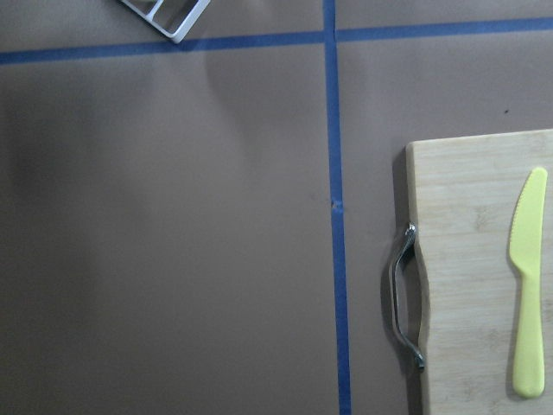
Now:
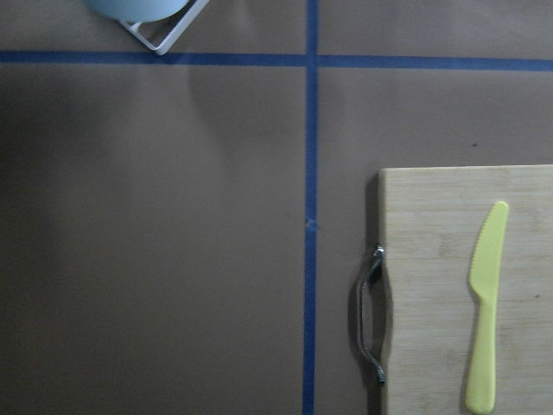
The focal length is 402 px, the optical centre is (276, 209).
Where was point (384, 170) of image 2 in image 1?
[412, 144]
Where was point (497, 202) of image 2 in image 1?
[534, 169]
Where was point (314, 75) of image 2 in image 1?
[334, 51]
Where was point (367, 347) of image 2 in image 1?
[403, 332]
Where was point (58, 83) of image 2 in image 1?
[77, 78]
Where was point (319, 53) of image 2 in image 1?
[337, 28]
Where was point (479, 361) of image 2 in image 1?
[526, 340]
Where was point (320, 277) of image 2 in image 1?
[350, 260]
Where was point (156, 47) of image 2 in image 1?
[172, 34]
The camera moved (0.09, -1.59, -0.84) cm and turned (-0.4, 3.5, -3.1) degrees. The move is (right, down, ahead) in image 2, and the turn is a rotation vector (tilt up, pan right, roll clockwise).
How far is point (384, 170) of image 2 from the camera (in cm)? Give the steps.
In image 1: (412, 144)
Lens distortion: small
Without the rotation = (412, 144) rotated by (0.4, -3.5, 3.1) degrees = (389, 149)
Shift in y = 149 - 170 = -21 px
Pixels from centre = 149 - 209 = -60 px
Depth = (focal length * move down - pixels from centre * move ahead) / shift = (402 * (-1.59) - (-60) * (-0.84)) / (-21) = (-639.18 - 50.4) / (-21) = -689.58 / (-21) = 32.8 cm
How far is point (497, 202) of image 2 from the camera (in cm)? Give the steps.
In image 1: (534, 169)
Lens distortion: small
Without the rotation = (534, 169) rotated by (0.4, -3.5, 3.1) degrees = (503, 181)
Shift in y = 181 - 202 = -21 px
Pixels from centre = 181 - 209 = -28 px
Depth = (focal length * move down - pixels from centre * move ahead) / shift = (402 * (-1.59) - (-28) * (-0.84)) / (-21) = (-639.18 - 23.52) / (-21) = -662.7 / (-21) = 31.6 cm
